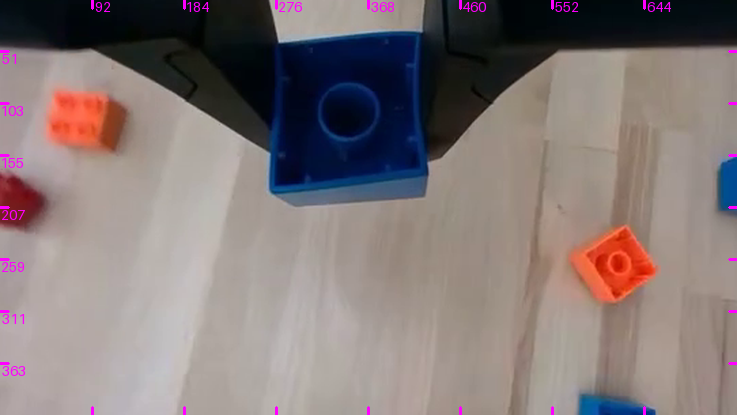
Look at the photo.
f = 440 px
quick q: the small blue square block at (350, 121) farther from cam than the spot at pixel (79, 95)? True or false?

False

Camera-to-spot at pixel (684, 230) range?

25.8cm

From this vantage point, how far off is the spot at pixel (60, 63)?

30.2cm

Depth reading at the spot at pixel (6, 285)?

27.5cm

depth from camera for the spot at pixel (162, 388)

25.8cm

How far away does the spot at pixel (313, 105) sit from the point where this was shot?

9.5cm

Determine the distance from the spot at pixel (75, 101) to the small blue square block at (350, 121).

25.5cm

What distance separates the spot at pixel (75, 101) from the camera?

27.5cm

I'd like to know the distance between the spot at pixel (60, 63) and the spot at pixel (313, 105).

29.2cm

